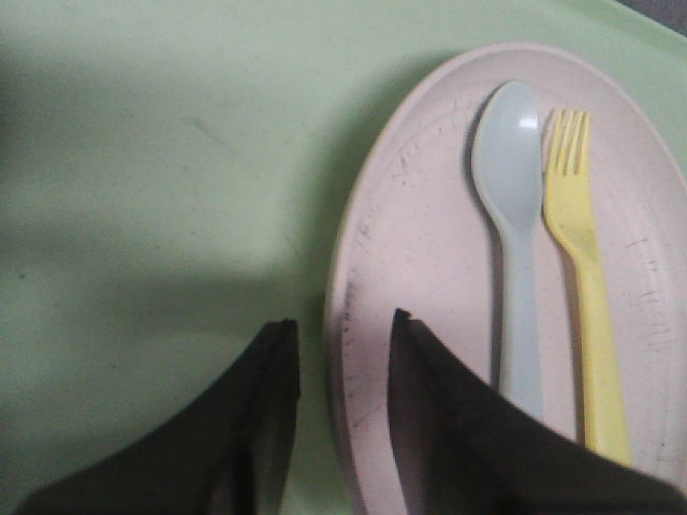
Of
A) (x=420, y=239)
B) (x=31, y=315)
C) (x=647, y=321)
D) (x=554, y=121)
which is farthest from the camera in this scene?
(x=647, y=321)

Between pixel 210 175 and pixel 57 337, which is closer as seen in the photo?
pixel 57 337

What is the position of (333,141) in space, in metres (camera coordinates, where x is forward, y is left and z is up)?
(0.157, 0.003, 0.028)

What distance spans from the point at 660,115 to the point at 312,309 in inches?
9.49

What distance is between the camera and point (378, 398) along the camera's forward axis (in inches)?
5.87

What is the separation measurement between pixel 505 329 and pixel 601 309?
0.167ft

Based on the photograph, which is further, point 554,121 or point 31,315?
point 554,121

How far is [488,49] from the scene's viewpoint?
16.8 centimetres

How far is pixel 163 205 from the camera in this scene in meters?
0.127

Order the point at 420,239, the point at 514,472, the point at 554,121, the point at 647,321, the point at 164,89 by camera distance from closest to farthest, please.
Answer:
the point at 514,472 < the point at 164,89 < the point at 420,239 < the point at 554,121 < the point at 647,321

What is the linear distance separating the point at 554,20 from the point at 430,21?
0.080 metres

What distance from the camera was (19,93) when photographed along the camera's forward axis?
0.114 m

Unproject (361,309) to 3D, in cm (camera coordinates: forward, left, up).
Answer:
(14.8, -0.5, -2.1)

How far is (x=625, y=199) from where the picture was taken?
22.5 cm

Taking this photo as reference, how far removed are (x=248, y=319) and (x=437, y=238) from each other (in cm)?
6.9

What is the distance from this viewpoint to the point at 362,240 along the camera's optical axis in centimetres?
15.0

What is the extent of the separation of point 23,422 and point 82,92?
2.83 inches

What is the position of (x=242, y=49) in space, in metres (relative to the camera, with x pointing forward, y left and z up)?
(0.145, 0.028, 0.051)

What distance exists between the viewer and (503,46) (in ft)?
0.565

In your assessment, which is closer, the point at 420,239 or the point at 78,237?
the point at 78,237

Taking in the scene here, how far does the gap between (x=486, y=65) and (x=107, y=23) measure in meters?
0.113

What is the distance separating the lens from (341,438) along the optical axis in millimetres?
120

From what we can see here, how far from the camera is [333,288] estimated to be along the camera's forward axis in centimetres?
12.2
